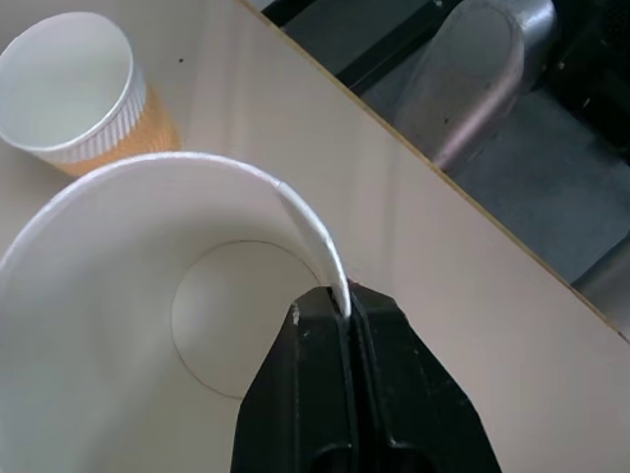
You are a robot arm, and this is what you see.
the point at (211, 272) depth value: 156 mm.
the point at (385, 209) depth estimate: 277 mm.
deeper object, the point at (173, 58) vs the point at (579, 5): The point at (579, 5).
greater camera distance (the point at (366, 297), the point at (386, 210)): The point at (386, 210).
